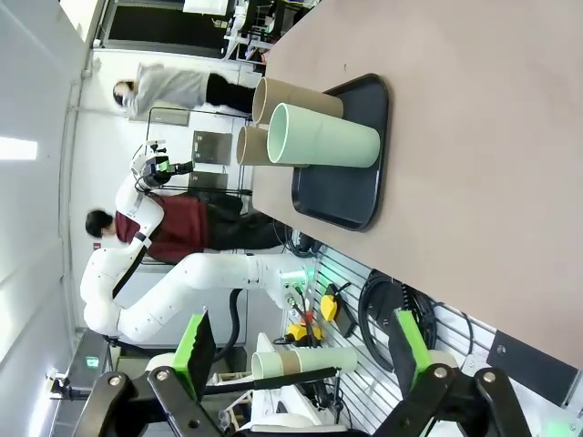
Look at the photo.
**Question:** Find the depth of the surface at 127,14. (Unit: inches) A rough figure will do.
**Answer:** 141

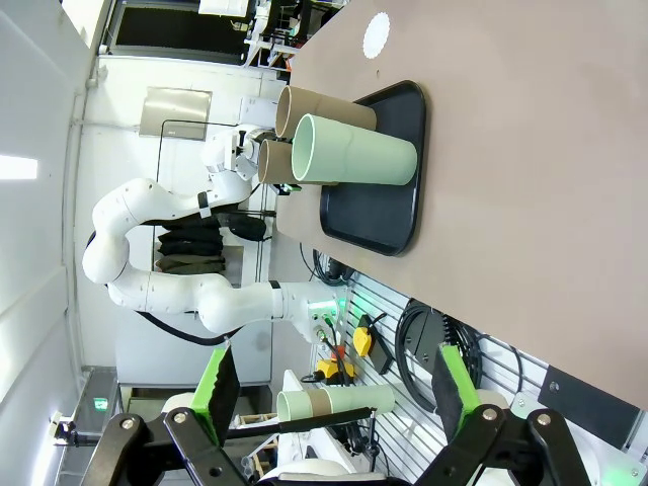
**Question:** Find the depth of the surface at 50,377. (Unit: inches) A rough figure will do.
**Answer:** 110

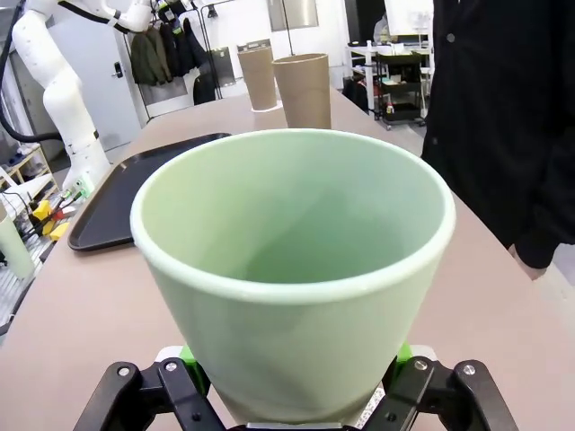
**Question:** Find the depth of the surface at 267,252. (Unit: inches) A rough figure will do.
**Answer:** 5

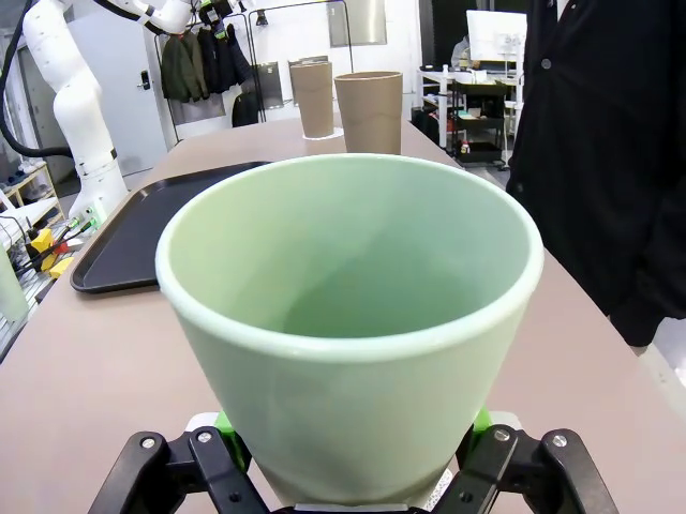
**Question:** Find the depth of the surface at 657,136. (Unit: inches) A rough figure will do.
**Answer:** 13

